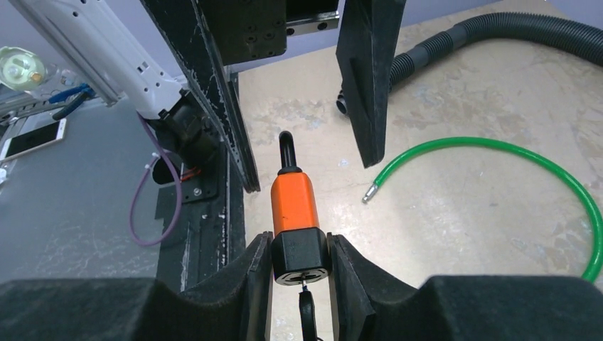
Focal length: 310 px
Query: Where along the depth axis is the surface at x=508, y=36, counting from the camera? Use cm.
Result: 61.3 cm
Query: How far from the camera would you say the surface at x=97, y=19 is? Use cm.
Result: 36.8 cm
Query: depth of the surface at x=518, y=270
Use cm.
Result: 38.5 cm
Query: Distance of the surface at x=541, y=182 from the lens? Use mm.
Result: 442 mm
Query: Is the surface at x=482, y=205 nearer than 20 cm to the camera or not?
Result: no
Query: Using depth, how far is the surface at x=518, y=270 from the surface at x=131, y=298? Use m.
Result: 0.466 m
